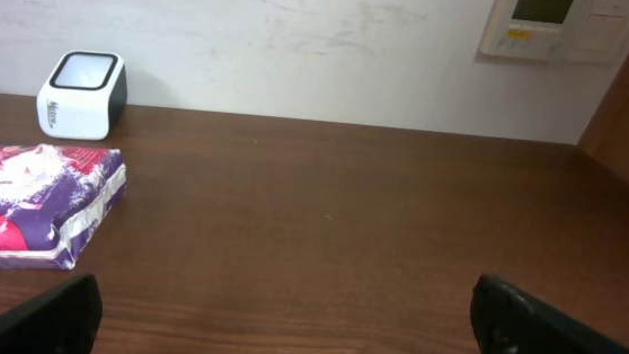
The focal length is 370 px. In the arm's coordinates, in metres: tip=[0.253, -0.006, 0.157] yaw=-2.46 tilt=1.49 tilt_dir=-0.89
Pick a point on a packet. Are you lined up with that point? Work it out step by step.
Packet: at (25, 202)
Going straight down, the gripper lands: below the image
Error right in the image ≈ -0.193 m
Error up in the image ≈ 0.164 m
Image right, in the arm's axes = (cos(yaw), sin(yaw)) = (cos(-2.46), sin(-2.46)) = (-0.777, -0.630)
Image up, in the arm's axes = (-sin(yaw), cos(yaw)) = (0.630, -0.777)
Move = error right × image right + error up × image up = -0.193 × (-0.777, -0.630) + 0.164 × (0.630, -0.777) = (0.253, -0.006) m
Target = tip + move = (0.253, -0.006) + (0.253, -0.006) = (0.506, -0.012) m
Distance to move = √(0.253² + (-0.006)²) = 0.253 m
Lined up (within 0.02 m)? 0.253 ≥ 0.02, so no
